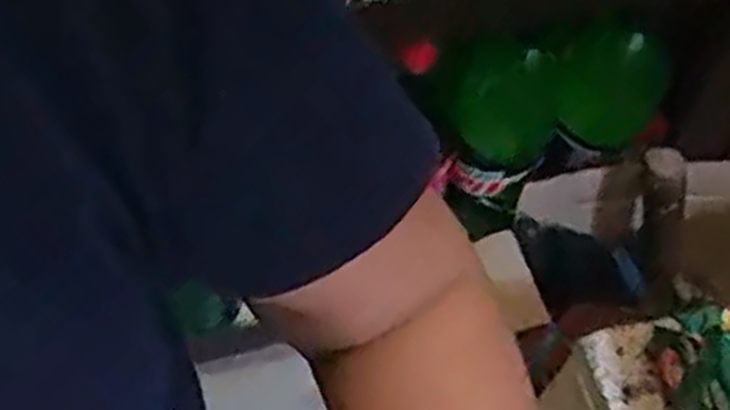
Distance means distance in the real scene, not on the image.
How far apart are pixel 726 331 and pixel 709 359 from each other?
0.02 meters

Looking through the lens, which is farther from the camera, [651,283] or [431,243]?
[651,283]

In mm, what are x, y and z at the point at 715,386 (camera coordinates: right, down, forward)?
(207, 107, 579)

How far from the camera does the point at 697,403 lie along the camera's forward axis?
0.60 metres

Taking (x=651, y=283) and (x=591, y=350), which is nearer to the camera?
(x=591, y=350)

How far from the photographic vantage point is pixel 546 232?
89.1 centimetres

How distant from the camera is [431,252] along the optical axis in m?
0.35

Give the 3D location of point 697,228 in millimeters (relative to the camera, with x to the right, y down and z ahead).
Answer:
(324, 22, 950)

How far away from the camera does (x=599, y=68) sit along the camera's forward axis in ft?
2.72

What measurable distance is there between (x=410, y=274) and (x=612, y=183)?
1.987 ft

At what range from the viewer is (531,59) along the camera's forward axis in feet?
2.64

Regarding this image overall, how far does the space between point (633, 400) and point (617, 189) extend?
0.29 m

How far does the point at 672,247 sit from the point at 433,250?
2.253 feet

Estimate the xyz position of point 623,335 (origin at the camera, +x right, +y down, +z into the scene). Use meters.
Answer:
(0.178, 0.090, 0.675)

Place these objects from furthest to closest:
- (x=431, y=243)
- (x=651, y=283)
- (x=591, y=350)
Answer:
(x=651, y=283)
(x=591, y=350)
(x=431, y=243)

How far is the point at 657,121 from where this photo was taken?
89.7cm

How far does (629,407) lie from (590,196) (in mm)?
278

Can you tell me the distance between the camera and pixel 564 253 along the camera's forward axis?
90.1 centimetres

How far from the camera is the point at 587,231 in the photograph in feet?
2.98

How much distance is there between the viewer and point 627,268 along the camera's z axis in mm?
904

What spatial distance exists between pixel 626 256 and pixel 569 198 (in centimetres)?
8.1

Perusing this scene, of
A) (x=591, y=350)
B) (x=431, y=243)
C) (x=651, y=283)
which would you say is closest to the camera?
(x=431, y=243)
